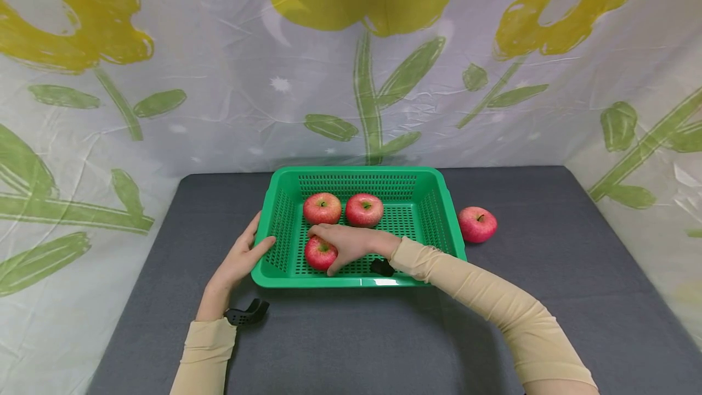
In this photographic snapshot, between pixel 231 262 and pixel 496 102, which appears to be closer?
pixel 231 262

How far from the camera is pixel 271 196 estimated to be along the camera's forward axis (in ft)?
1.642

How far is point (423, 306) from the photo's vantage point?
48.4 cm

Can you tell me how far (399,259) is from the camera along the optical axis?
1.221 ft

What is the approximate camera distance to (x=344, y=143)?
1.861ft

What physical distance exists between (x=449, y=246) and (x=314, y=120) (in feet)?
1.143

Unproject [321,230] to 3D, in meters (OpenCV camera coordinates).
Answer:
(-0.061, 0.062, 0.455)

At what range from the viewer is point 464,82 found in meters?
0.443

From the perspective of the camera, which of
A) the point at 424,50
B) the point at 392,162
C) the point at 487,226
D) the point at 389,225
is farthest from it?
the point at 392,162

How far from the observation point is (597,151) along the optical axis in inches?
23.88

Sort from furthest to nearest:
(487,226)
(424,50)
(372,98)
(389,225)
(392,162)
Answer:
(392,162) > (389,225) > (487,226) > (372,98) > (424,50)

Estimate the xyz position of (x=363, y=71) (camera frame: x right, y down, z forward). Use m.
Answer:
(0.011, -0.214, 0.401)

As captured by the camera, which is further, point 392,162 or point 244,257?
point 392,162

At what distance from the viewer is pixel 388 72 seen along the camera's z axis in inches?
16.19

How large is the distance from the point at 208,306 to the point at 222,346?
0.065 meters

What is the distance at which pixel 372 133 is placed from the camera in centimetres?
55.3

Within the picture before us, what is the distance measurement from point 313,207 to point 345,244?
0.139 m

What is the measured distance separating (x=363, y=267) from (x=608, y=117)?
63.1 cm

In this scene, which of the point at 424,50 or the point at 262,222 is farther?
the point at 262,222

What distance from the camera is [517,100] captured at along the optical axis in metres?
0.499

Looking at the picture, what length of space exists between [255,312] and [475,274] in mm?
328

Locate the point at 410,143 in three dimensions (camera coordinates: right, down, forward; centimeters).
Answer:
(11.8, -13.3, 58.4)

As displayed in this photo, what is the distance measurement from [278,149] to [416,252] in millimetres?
382
